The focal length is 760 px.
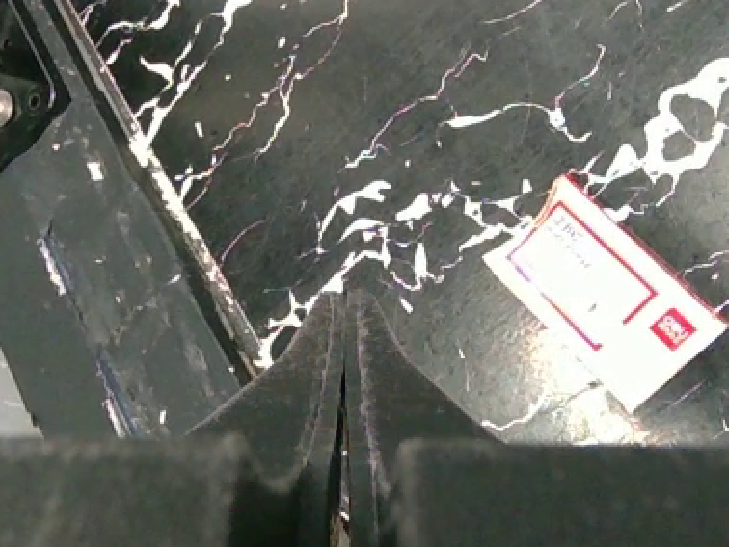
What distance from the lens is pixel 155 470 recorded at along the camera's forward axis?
0.111 ft

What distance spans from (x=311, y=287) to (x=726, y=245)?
0.15 meters

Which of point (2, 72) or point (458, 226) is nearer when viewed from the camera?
point (458, 226)

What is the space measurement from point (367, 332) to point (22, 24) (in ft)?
1.10

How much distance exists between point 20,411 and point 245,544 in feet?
1.26

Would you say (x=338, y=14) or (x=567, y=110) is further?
(x=338, y=14)

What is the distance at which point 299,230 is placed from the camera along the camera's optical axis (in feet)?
1.00

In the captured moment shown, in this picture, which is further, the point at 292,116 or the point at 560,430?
the point at 292,116

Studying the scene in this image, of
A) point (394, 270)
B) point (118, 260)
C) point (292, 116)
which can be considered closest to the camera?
point (394, 270)

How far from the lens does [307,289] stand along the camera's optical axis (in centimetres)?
30.4

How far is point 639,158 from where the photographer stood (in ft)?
0.80

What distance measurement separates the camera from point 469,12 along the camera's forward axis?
0.888ft

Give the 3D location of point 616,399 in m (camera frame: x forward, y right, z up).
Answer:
(0.250, 0.082, -0.041)

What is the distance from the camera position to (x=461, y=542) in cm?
3.2

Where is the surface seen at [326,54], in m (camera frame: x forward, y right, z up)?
(0.299, -0.015, 0.088)

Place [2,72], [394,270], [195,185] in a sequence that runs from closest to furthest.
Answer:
[394,270]
[195,185]
[2,72]

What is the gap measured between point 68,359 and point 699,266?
28.2cm

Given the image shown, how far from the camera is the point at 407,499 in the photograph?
1.41 inches

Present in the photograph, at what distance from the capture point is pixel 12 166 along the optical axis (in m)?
0.39

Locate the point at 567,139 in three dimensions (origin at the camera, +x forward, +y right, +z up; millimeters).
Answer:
(255, 69, 46)

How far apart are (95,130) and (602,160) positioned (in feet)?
0.79

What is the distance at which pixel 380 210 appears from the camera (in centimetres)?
28.8

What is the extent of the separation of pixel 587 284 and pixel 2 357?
0.30 metres
